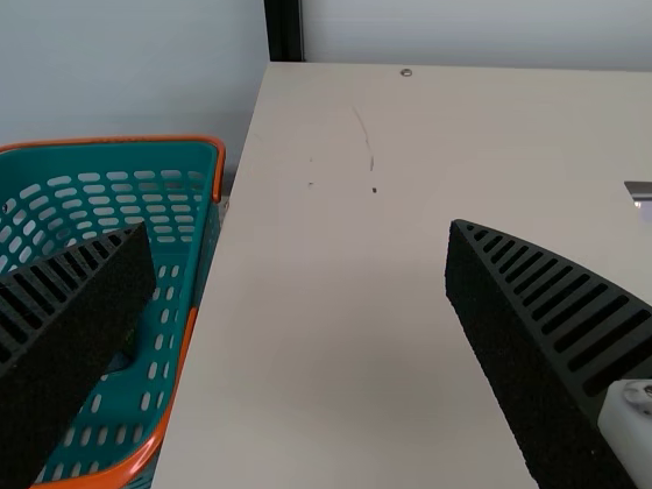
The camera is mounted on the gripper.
From the camera's point of view, which is nearer: the surface at (532, 354) or the surface at (536, 153)?
[a] the surface at (532, 354) [b] the surface at (536, 153)
Answer:
[a]
By what amount is the surface at (65, 0) deeper than the surface at (28, 281)?
[a] 21 cm [b] 100 cm [c] 46 cm [d] 10 cm
Answer:
[c]
By how much does the camera's distance to the surface at (43, 479) exceed its distance to the surface at (9, 341)?
[a] 72 cm [b] 39 cm
Answer:
[b]
Between the surface at (43, 479) and the surface at (65, 0), how far is it?
[a] 32 cm [b] 96 cm [c] 55 cm
Answer:
[c]
depth from camera for the surface at (373, 249)
[a] 13 cm [b] 36 cm [c] 21 cm [d] 62 cm
Answer:
[b]
Using depth, how far is the surface at (28, 281) from the surface at (532, 354)?
[a] 10 cm [b] 6 cm
Answer:
[a]
